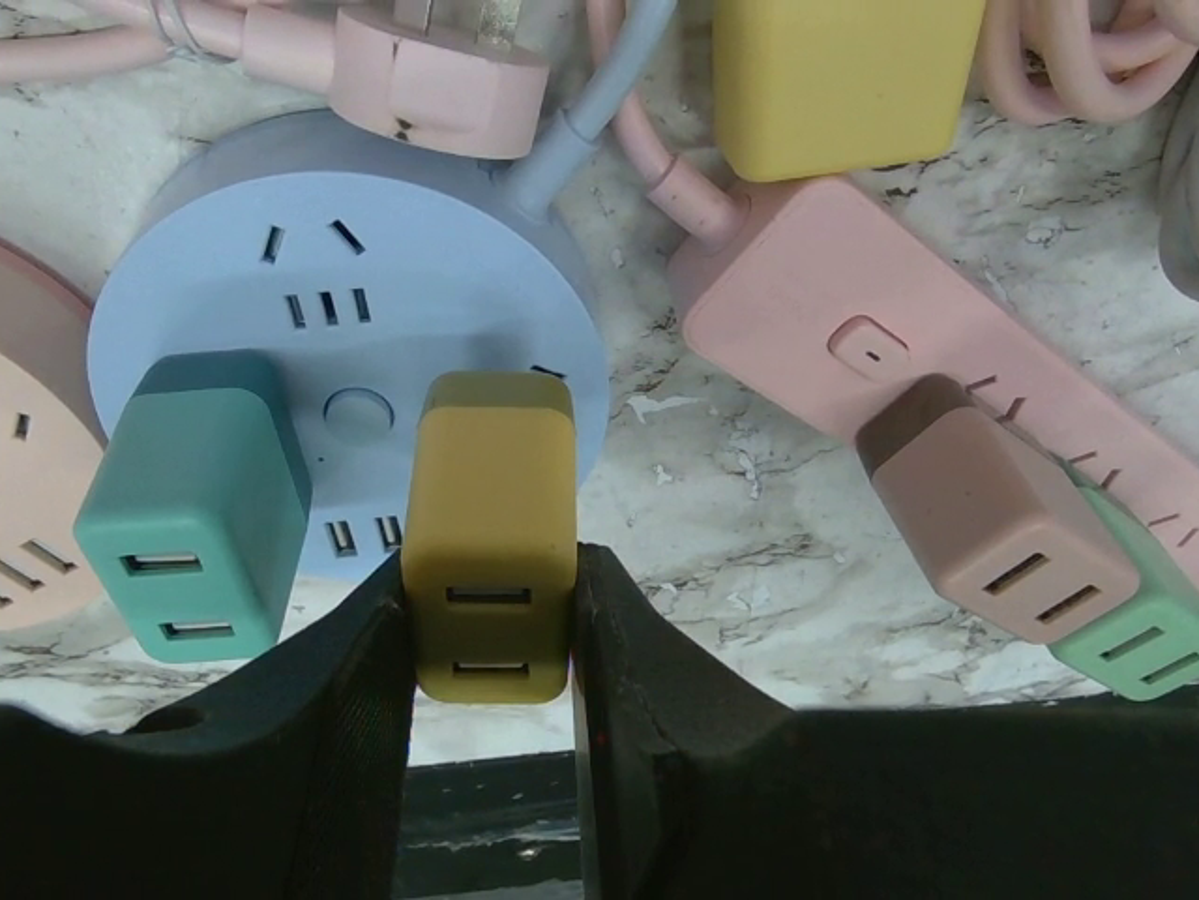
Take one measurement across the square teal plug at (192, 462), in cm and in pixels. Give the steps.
Real size ≈ 5.8 cm
Opposite edges: (192, 355), (192, 660)
Apparent size = 660 − 355 = 305 px
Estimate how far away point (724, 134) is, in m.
0.149
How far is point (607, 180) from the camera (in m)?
0.171
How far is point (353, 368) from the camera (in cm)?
16.5
